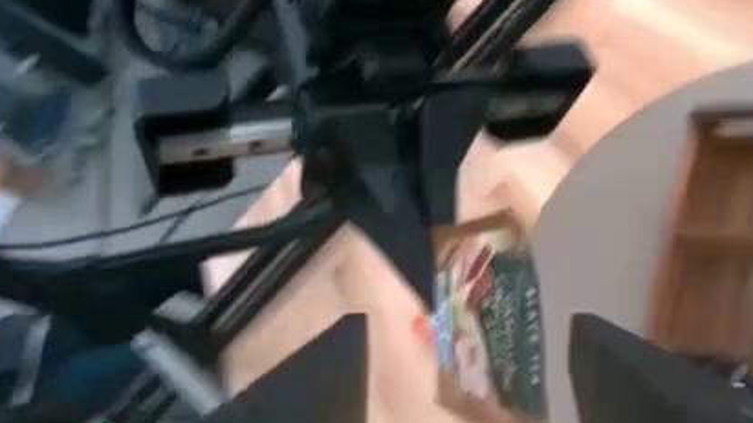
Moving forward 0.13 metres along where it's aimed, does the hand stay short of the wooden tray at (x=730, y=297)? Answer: yes
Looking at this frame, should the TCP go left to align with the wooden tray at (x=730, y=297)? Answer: no
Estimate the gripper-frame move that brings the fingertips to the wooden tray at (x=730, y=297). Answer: right: 0.194 metres; down: 0.117 metres; forward: 0.254 metres
